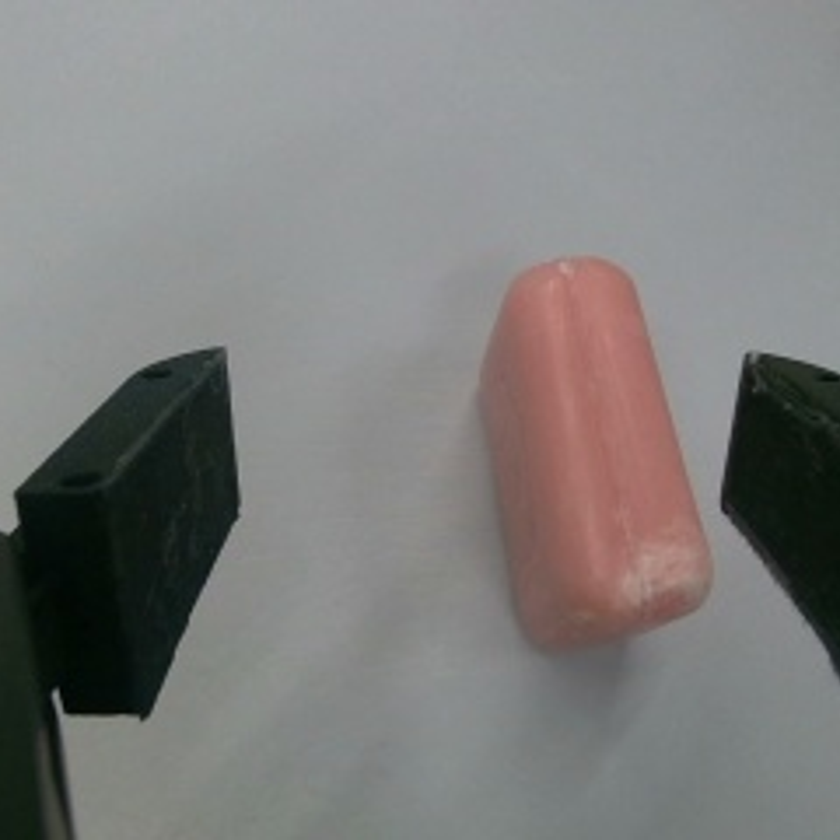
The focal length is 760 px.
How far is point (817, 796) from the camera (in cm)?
17.4
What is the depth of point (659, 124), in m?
0.25
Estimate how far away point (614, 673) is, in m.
0.18
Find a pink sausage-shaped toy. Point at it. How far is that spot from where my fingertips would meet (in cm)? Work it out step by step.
Where the fingertips would meet: at (467, 387), depth ≈ 10.8 cm
Pink sausage-shaped toy: at (600, 526), depth ≈ 14.0 cm
Ahead = object depth - fingertip depth = 14.0 - 10.8 = 3.2 cm
Right of the fingertips ≈ 2.6 cm
Down from the fingertips ≈ 2.4 cm
Distance = √(ahead² + right² + down²) = √(3.2² + 2.6² + 2.4²) = 4.8 cm
